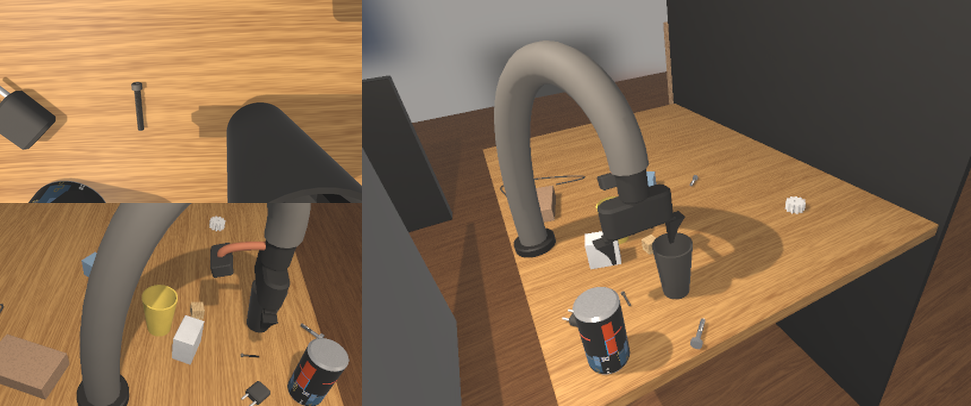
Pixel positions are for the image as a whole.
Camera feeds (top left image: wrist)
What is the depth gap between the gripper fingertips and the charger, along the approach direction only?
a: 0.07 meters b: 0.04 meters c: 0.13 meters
a
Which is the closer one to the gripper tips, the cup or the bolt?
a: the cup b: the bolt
a
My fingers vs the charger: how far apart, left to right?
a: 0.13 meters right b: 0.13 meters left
b
